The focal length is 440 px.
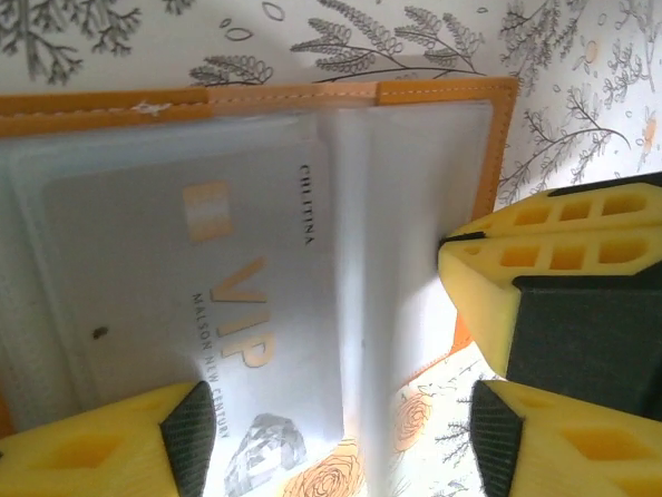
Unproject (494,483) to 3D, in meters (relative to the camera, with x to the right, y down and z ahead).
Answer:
(0.031, 0.044, 0.082)

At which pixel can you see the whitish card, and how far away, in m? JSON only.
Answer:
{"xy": [197, 276], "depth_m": 0.089}

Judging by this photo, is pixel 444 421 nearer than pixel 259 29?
No

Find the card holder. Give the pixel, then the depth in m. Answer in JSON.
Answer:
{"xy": [86, 107], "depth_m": 0.080}

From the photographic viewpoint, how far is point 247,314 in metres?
0.099

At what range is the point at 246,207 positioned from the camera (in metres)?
0.092

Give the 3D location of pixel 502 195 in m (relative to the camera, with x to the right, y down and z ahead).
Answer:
(0.067, -0.021, 0.170)

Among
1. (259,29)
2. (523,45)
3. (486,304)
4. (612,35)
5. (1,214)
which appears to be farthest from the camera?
(612,35)

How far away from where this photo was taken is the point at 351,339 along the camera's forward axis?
0.446 feet

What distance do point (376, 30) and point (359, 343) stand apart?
0.092 metres

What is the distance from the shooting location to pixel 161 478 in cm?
7.0

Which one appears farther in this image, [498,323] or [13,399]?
[498,323]

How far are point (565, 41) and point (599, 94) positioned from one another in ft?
0.138

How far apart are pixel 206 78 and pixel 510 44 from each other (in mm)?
111

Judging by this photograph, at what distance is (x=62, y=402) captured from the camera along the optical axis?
7.9 centimetres

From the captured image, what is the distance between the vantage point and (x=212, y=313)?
93mm

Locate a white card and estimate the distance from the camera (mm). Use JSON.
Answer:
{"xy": [213, 298], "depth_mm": 92}

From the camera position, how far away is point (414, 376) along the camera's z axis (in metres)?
0.166

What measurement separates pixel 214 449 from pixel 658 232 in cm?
11.8

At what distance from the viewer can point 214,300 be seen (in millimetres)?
93
